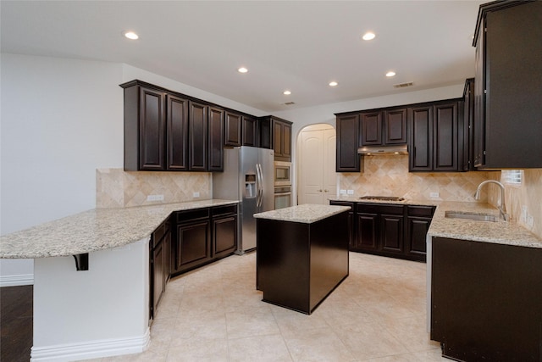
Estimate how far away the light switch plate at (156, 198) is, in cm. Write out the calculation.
Opposite edges: (147, 198), (164, 197)
Actual span ≈ 24.3 cm
Span in the image = √((164 − 147)² + (198 − 197)²) = 17 px
Focal length ≈ 270 px
Depth = focal length × actual span / span in the image = 270 × 24.3 / 17 = 385.9 cm
